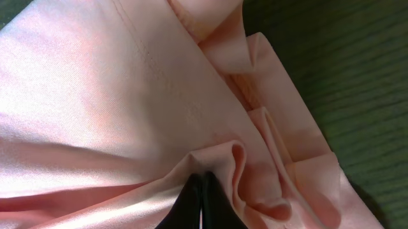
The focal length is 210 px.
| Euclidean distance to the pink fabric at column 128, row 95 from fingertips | 5 cm |
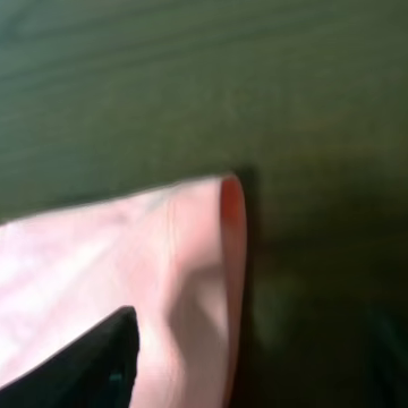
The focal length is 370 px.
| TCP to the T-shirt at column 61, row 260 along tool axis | 4 cm |
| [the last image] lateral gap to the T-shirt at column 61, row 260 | 7 cm left |
